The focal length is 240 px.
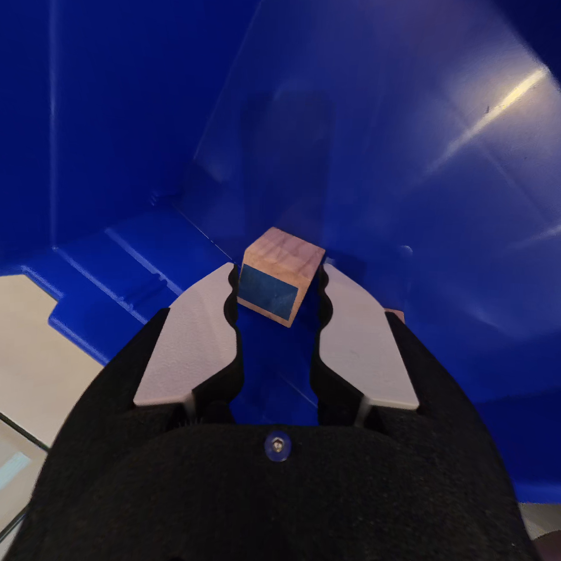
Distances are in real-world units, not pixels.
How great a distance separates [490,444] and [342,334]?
0.043 m

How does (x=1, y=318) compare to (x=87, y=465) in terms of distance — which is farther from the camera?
(x=1, y=318)

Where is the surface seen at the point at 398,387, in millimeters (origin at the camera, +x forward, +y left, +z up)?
(65, -33, -30)

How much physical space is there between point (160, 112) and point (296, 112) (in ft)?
0.209

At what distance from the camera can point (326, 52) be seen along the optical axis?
10.3 centimetres

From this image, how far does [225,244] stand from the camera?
0.176 m

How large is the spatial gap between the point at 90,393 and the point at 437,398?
3.62 inches

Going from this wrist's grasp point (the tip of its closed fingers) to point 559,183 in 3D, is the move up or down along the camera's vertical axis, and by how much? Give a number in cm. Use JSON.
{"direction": "up", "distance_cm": 3.3}

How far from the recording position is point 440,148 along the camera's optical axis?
0.106 m

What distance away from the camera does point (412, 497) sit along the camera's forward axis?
0.043m

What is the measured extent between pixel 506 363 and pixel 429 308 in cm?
5.9

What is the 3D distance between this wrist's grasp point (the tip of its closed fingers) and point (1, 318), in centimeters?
268.2

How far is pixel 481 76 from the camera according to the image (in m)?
0.091

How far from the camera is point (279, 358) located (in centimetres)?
16.2

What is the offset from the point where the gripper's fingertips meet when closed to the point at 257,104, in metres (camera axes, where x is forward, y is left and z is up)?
(-0.022, 0.011, 0.083)

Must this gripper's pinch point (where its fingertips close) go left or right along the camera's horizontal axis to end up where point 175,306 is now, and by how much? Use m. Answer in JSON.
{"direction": "left", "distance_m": 0.041}

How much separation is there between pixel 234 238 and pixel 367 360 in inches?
5.02

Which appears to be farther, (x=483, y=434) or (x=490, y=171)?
(x=490, y=171)

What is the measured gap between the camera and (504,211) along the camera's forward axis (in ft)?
0.359

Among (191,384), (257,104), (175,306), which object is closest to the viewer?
(191,384)

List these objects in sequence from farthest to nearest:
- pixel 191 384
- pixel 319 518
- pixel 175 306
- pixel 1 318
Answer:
1. pixel 1 318
2. pixel 175 306
3. pixel 191 384
4. pixel 319 518

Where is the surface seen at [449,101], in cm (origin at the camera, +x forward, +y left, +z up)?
(9.8, -7.0, 7.4)

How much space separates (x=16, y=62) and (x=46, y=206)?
0.052 meters

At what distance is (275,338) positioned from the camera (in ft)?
0.549

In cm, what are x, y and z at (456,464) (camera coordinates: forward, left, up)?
(5.1, -3.8, -3.9)

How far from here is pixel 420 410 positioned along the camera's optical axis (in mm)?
60

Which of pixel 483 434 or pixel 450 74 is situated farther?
pixel 450 74
